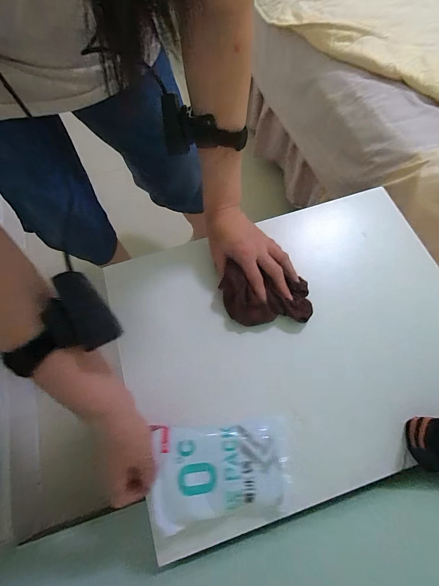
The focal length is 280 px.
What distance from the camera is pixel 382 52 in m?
0.619

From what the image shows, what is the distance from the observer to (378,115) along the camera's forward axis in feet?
1.927

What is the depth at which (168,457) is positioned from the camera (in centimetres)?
32.0

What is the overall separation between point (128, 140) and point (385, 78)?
558 millimetres

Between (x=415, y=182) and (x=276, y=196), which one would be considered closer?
(x=415, y=182)

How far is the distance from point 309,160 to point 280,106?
0.640 feet

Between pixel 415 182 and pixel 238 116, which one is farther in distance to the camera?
pixel 415 182

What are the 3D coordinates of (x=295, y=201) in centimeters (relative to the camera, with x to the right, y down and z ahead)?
(25.9, -31.3, 96.8)

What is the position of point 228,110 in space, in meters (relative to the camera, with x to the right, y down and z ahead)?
(0.011, -0.208, 0.324)

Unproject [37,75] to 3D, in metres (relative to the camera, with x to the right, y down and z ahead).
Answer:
(-0.255, -0.304, 0.397)

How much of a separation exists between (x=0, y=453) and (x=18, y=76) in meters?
0.815

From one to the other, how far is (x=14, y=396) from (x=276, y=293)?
2.649 feet

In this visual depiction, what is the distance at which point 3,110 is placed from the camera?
0.396 m

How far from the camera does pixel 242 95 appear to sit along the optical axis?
0.320 m

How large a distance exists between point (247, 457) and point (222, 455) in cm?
2.9

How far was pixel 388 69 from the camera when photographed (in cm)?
60.6

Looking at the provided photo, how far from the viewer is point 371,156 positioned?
58.3 cm

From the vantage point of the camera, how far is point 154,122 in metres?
0.494

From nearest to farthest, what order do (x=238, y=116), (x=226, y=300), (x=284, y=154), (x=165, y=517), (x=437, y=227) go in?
(x=165, y=517) → (x=238, y=116) → (x=226, y=300) → (x=437, y=227) → (x=284, y=154)

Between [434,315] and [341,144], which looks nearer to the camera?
[434,315]

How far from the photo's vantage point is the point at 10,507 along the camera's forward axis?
2.200 feet

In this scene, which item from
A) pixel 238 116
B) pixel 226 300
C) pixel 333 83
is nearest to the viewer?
pixel 238 116

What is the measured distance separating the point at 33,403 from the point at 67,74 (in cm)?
82.9
